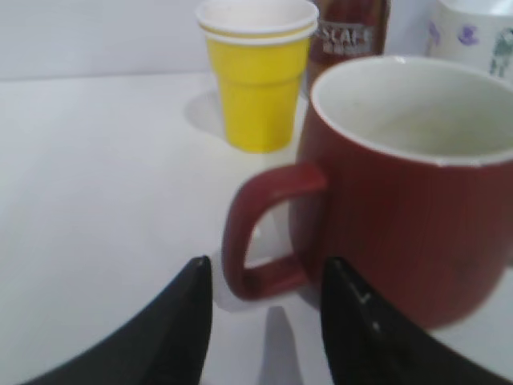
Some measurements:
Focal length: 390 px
Q1. Panning which way, left or right, would be sensible if you want the squat dark red ceramic cup at <397, 184> centred in the shot?
A1. right

Q2. Would taping a card over the right half of the image leave the white ceramic mug at <470, 31> mostly uncovered?
A2. no

Q3. Suppose scene points in front of the lens get negative z values. Which object's z is the maximum of the two, the squat dark red ceramic cup at <397, 184> or the white ceramic mug at <470, 31>?
A3. the squat dark red ceramic cup

Q4. Reading the picture as a north-up map, is the squat dark red ceramic cup at <397, 184> further south than the white ceramic mug at <470, 31>?
A4. yes

